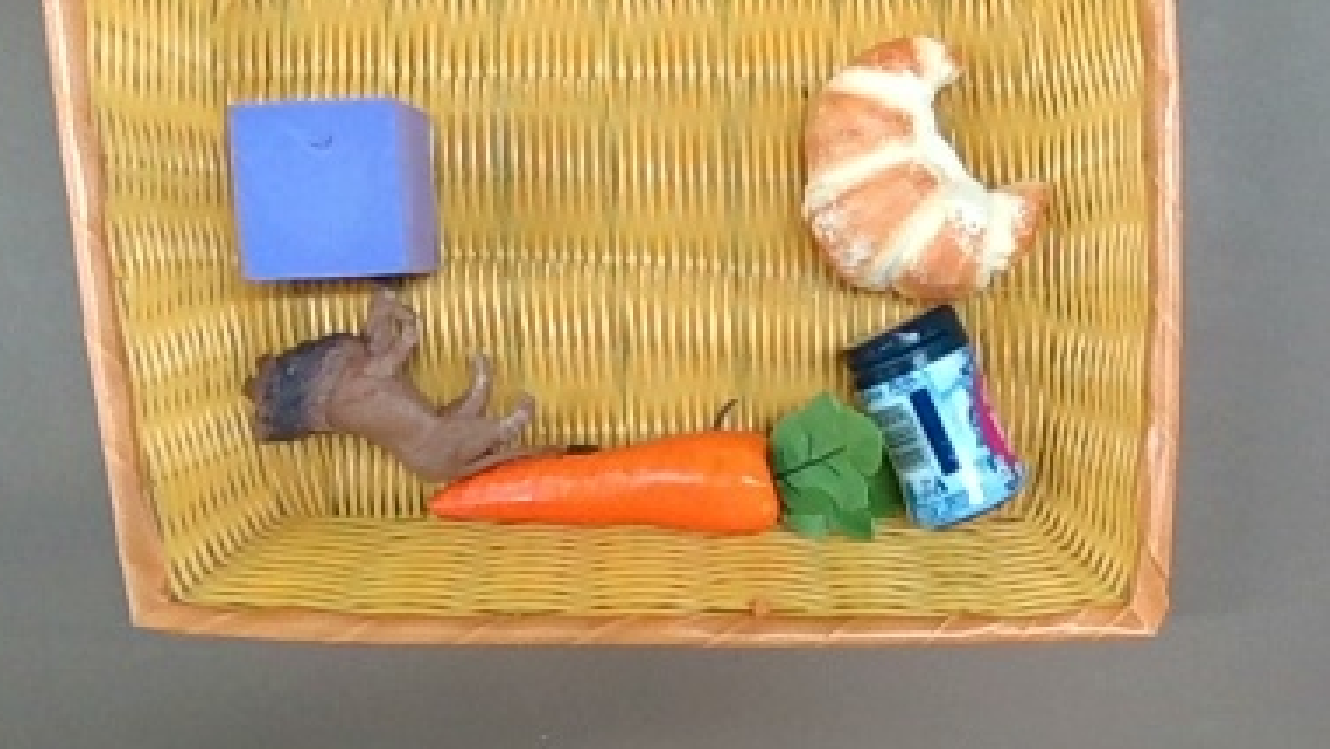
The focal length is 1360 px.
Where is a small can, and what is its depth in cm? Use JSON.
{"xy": [915, 376], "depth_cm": 51.1}
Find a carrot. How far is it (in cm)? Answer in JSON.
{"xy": [705, 481], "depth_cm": 52.9}
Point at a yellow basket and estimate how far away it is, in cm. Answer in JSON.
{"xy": [614, 12], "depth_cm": 52.9}
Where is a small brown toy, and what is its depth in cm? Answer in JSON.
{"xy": [341, 379], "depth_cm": 52.7}
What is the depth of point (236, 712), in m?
0.580
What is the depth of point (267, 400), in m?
0.536
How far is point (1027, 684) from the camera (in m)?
0.578
